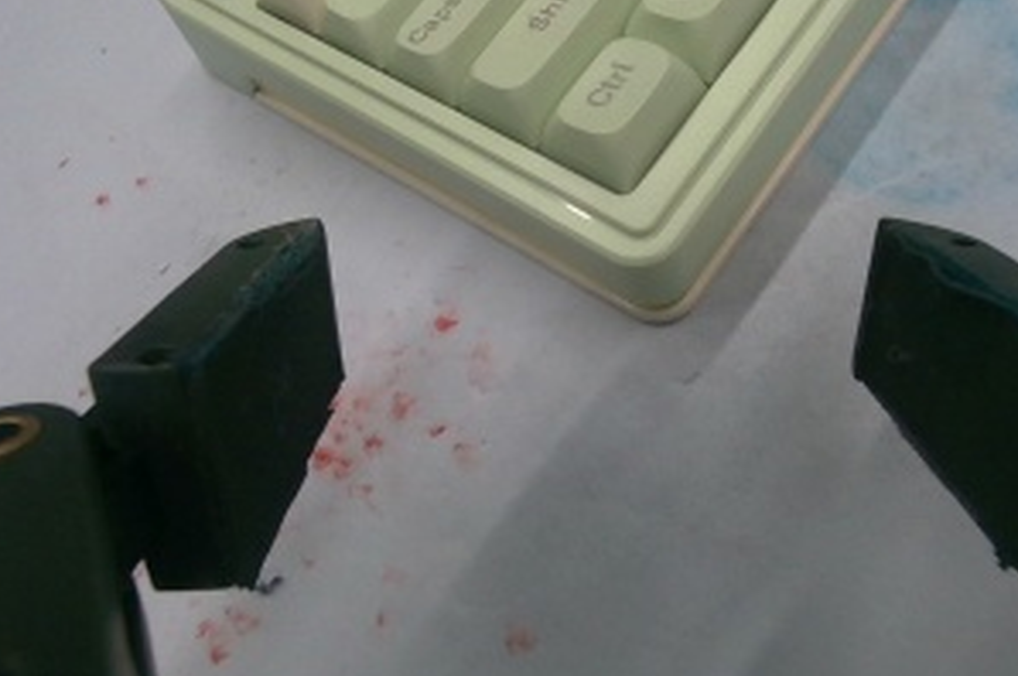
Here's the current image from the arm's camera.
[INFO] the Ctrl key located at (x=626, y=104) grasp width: 0.022 m.
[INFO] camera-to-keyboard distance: 0.123 m.
